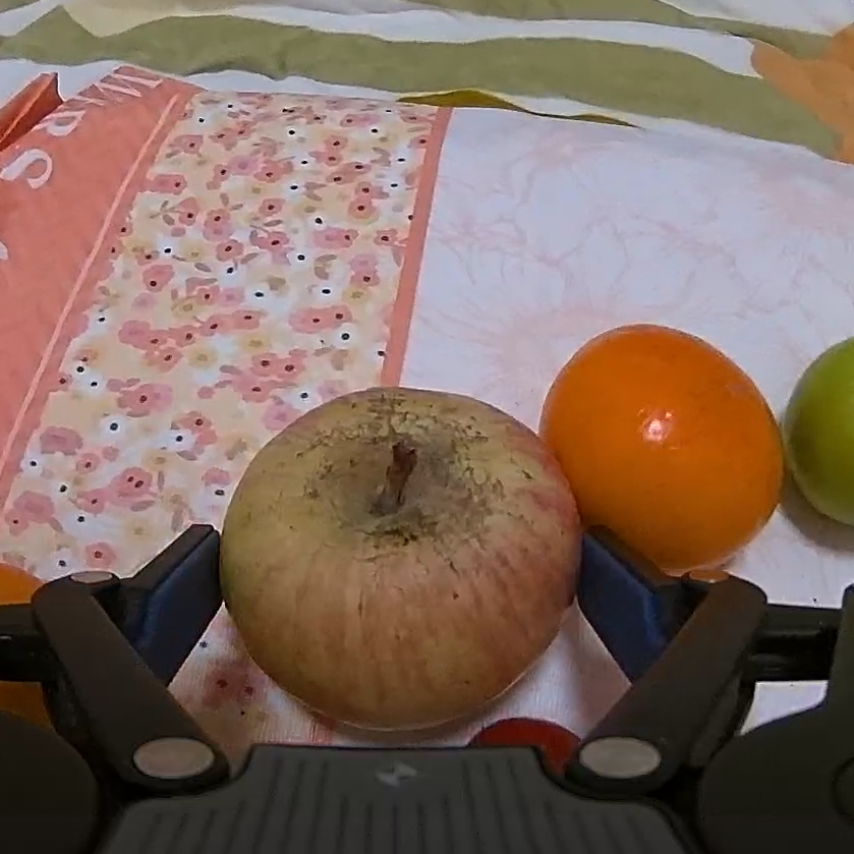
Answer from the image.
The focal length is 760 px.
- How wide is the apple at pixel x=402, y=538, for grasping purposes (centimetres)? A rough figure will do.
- 6 centimetres
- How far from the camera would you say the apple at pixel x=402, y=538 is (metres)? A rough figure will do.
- 0.12 metres
